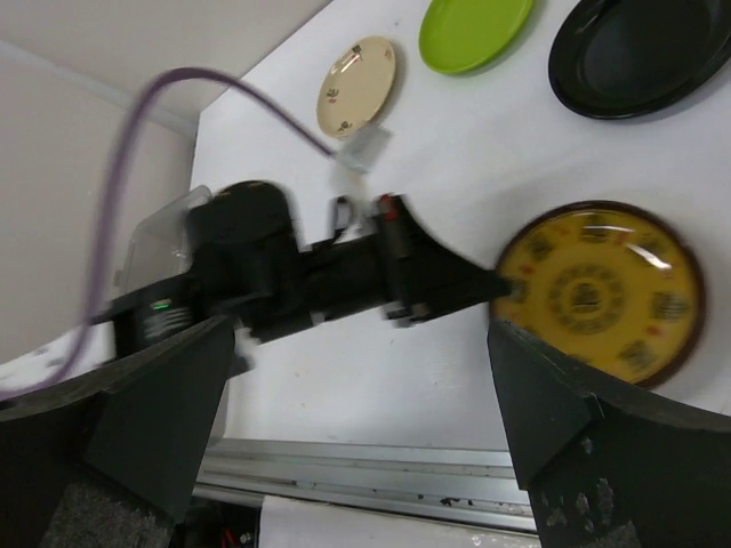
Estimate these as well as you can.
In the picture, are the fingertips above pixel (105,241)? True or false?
false
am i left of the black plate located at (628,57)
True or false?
true
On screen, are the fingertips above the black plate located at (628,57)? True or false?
false
